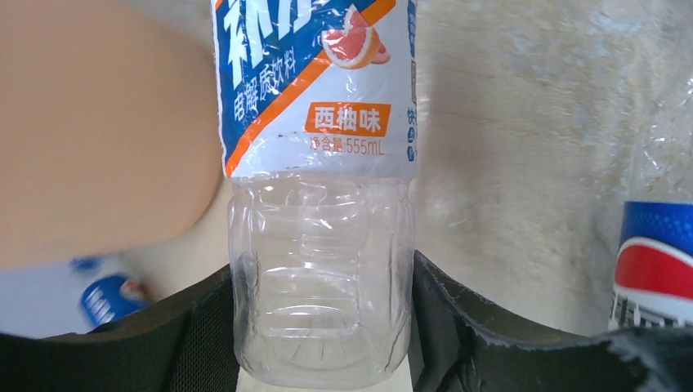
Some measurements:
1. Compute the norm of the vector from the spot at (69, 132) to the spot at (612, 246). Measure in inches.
roughly 11.4 in
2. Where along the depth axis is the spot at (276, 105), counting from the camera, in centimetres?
roughly 9.7 cm
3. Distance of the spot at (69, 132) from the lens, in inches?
roughly 8.1 in
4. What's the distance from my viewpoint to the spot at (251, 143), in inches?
roughly 3.9 in
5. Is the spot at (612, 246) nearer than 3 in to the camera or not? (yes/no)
no
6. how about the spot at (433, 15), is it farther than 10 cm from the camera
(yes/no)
yes
